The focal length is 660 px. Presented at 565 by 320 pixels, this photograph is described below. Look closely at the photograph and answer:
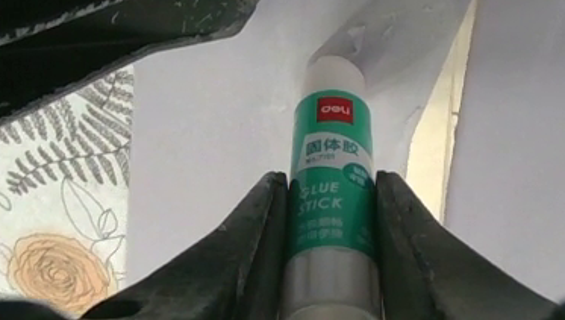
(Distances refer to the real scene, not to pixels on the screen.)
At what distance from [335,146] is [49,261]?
0.14 m

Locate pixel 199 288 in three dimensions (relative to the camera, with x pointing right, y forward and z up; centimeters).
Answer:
(-1.0, 8.3, -1.6)

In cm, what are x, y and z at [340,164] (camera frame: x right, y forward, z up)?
(1.3, 14.0, -0.1)

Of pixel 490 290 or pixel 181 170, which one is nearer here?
pixel 490 290

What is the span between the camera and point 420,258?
91 mm

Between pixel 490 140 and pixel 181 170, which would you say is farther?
pixel 181 170

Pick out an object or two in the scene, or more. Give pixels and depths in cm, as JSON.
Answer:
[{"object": "glue stick", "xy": [335, 140], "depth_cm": 14.5}]

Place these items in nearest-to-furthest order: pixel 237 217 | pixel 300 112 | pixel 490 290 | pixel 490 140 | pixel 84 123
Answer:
pixel 490 290
pixel 237 217
pixel 300 112
pixel 490 140
pixel 84 123

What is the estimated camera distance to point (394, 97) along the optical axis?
0.591ft

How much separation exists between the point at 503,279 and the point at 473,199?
4.40 inches

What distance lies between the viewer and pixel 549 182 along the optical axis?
184mm

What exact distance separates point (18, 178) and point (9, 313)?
20.3cm

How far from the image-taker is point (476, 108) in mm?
176

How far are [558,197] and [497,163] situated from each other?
21 millimetres

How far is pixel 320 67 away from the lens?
0.557ft

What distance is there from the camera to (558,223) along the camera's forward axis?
0.19 meters

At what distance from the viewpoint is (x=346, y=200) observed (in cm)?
13.4

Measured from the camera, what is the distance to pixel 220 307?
0.08 metres
